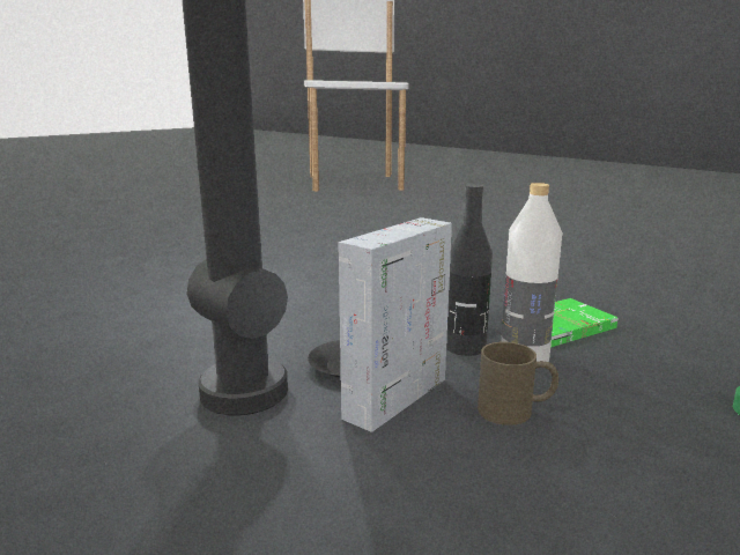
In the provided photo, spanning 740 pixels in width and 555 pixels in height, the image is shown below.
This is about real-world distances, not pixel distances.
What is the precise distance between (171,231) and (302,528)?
1.442 meters

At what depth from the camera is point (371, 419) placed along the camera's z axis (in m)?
0.825

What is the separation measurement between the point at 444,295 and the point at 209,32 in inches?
19.01

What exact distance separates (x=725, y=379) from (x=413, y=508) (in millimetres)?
624

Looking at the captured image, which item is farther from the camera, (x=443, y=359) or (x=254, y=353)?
(x=443, y=359)

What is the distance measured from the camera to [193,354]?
3.536ft

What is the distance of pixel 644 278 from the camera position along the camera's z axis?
1481mm

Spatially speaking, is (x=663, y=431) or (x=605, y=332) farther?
(x=605, y=332)

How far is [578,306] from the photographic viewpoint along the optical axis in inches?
48.25

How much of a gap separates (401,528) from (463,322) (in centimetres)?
45.5

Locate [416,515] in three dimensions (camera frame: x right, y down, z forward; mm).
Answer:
(54, 270, 672)

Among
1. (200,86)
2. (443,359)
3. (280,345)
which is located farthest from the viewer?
(280,345)

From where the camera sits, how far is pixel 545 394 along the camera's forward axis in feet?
2.837

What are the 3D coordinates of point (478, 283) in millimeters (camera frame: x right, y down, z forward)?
(187, 11, 1018)

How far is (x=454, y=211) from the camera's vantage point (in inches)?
88.75

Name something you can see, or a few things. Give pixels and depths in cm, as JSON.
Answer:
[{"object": "bottle", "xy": [532, 274], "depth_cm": 96.2}, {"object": "mug", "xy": [510, 383], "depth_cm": 82.3}, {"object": "box", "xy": [392, 318], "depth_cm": 81.6}]

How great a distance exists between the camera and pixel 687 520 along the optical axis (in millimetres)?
650

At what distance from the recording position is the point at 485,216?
2.161 meters
